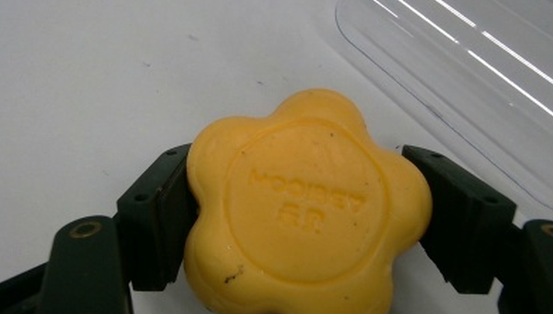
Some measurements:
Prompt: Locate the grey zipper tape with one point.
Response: I can't tell, because I don't see any grey zipper tape.

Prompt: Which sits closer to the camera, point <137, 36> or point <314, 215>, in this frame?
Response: Point <314, 215>.

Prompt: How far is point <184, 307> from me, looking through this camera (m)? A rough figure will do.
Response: Around 0.09 m.

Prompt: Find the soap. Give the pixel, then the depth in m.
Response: <306, 212>, 0.07 m

